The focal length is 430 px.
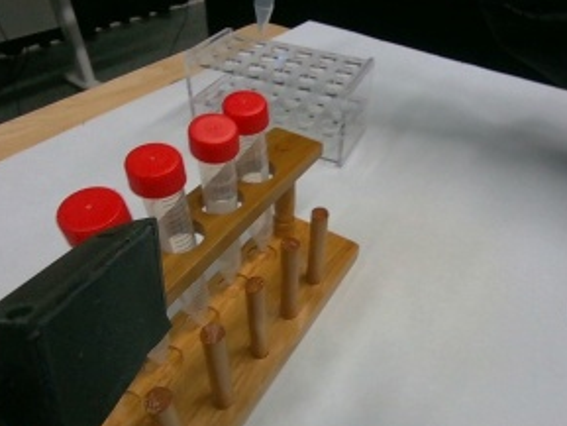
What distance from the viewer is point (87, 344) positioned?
6.5cm

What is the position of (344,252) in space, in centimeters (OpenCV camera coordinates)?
(4.2, 2.7, 28.6)

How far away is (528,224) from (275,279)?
0.701 feet

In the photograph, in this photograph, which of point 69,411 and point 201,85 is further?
point 201,85

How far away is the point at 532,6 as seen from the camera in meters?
0.324

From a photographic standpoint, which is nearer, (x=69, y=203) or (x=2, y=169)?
(x=69, y=203)

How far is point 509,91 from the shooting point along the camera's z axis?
0.503 meters

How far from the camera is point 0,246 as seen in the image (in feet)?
1.025

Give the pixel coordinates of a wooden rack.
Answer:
(246, 279)

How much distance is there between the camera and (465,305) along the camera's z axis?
269 mm

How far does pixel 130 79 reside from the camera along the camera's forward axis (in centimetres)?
55.7

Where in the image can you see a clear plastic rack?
(279, 89)

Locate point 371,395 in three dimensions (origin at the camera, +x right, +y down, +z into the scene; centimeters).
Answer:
(4.8, 10.0, 22.6)

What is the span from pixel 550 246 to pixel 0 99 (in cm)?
198.0

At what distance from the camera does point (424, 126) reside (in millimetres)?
440

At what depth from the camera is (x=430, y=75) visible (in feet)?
1.760

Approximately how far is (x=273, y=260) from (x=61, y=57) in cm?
213.2

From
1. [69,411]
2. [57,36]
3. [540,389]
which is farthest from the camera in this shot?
[57,36]

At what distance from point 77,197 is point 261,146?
0.093 meters
